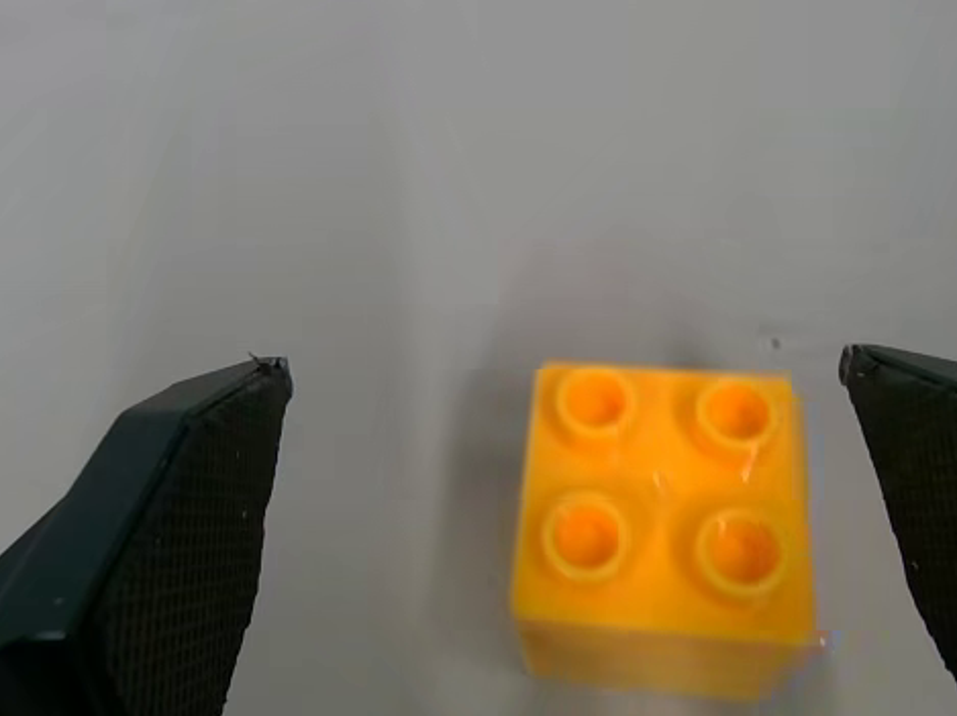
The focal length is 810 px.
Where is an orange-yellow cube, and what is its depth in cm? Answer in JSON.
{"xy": [666, 521], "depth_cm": 9.7}
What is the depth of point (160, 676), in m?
0.064
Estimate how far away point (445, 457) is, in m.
0.136
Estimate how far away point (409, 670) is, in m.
0.117
